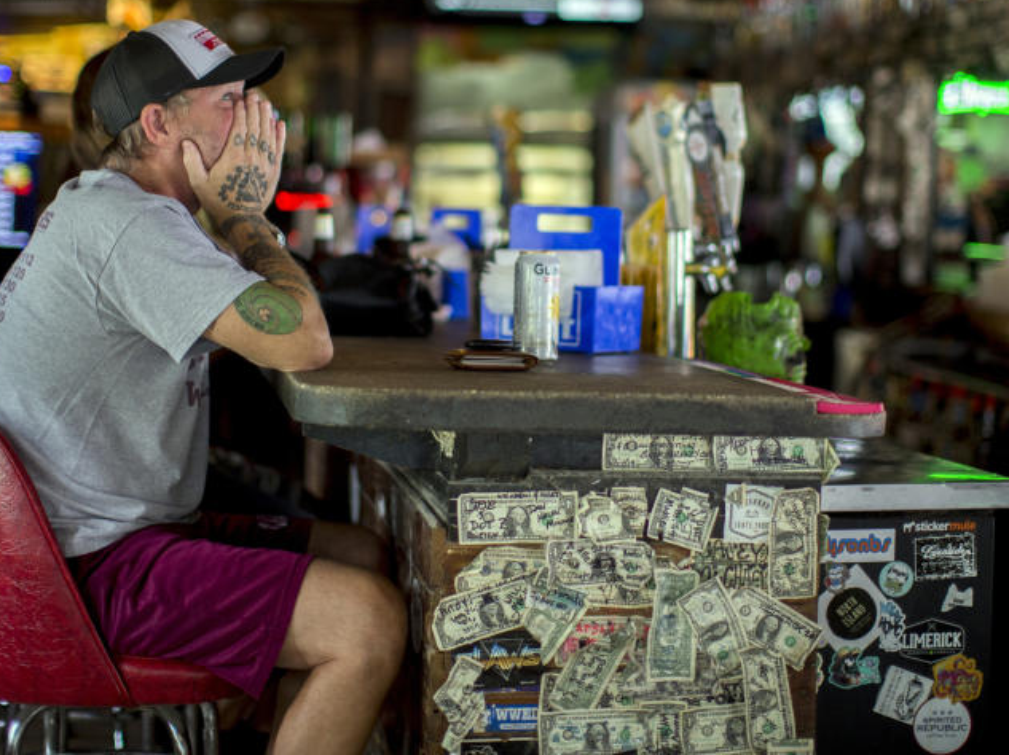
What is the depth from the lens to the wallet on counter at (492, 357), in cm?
231.8
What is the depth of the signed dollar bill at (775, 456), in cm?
225.4
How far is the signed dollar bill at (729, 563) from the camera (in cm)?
224.4
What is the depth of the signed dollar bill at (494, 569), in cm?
216.8
